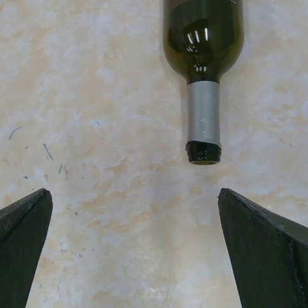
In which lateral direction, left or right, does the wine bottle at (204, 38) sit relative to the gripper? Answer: From what I can see, right.
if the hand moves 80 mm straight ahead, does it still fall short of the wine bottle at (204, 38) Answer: yep
